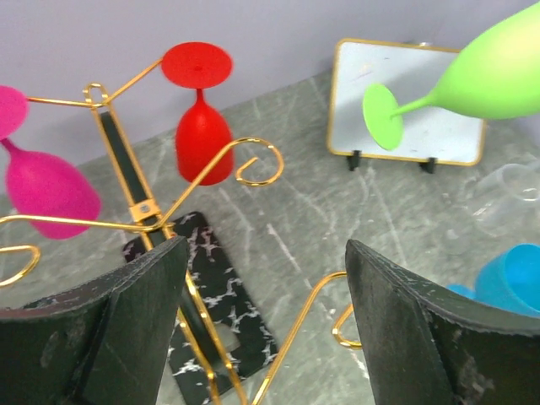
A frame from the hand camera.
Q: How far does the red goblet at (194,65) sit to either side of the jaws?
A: To line the gripper up with the red goblet at (194,65), it needs to move 3.3 in to the left.
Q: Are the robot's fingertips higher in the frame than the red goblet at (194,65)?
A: Nope.
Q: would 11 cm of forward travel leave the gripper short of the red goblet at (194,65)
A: Yep.
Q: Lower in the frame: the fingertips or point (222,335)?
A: In the frame, point (222,335) appears lower than the fingertips.
